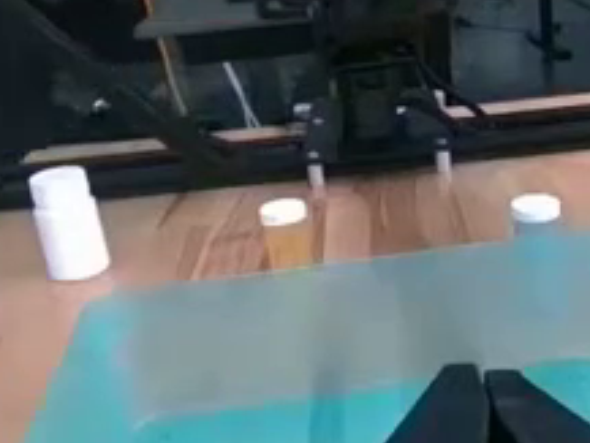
Depth of the spot at 96,281 from the viewer? Use a full sentence.
The scene depth at the spot at 96,281 is 635 mm.

Depth of the spot at 58,186 from the viewer? Use a full sentence.
Seen from the camera, the spot at 58,186 lies at a depth of 627 mm.

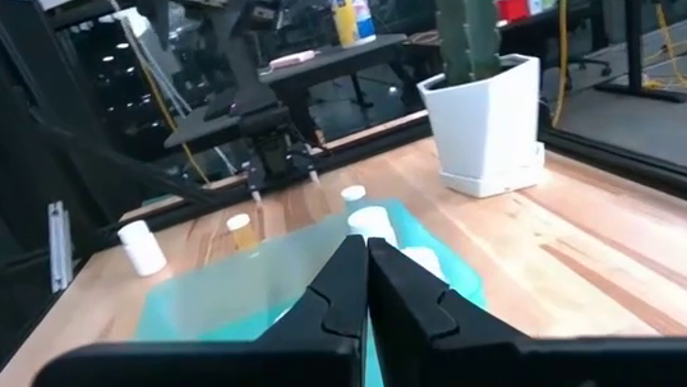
Depth of the spot at 58,173 from the viewer? Use a full sentence.
The scene depth at the spot at 58,173 is 687 mm.

Depth of the spot at 284,182 from the viewer? Use a full sentence.
Seen from the camera, the spot at 284,182 lies at a depth of 756 mm.

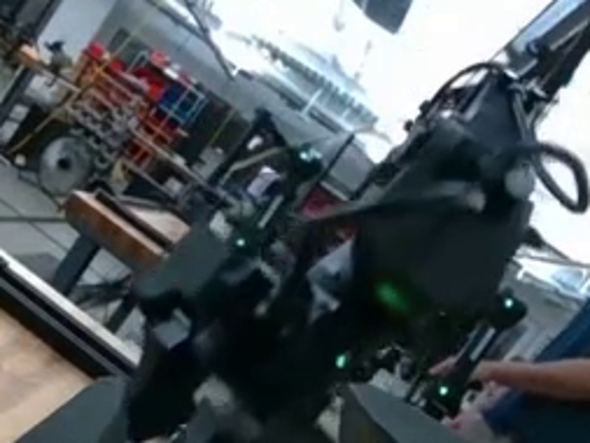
Depth of the spot at 483,299 from the viewer? Use a full sentence.
The scene depth at the spot at 483,299 is 324 mm.

Depth of the spot at 381,439 from the viewer? Use a full sentence.
Seen from the camera, the spot at 381,439 lies at a depth of 91 mm.

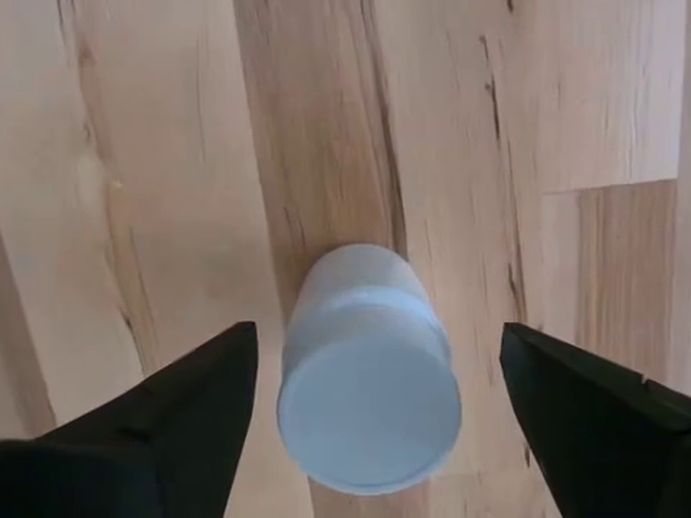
Depth of the spot at 264,459 from the viewer? Use a full sentence.
The scene depth at the spot at 264,459 is 173 mm.

Depth of the spot at 357,53 from the viewer? Use a full sentence.
Seen from the camera, the spot at 357,53 lies at a depth of 143 mm.

